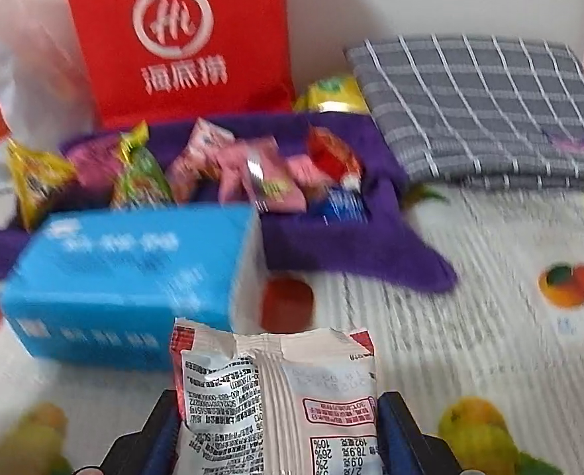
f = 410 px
Check whether the distance from the camera to the spot at pixel (335,318) is below 20 inches. -> Yes.
i need the depth for the spot at pixel (153,54)
Answer in a sentence. -> Along the camera's viewing axis, the spot at pixel (153,54) is 15.6 inches out.
Depth order question: does the spot at pixel (62,424) come after the spot at pixel (513,94) going away from the camera? -> No.
Is the spot at pixel (332,197) farther from the camera than the spot at pixel (359,424)? -> Yes.
Estimate how far from the lens the spot at pixel (165,34) is. Answer in a sentence. -> The spot at pixel (165,34) lies at roughly 15.0 inches from the camera.
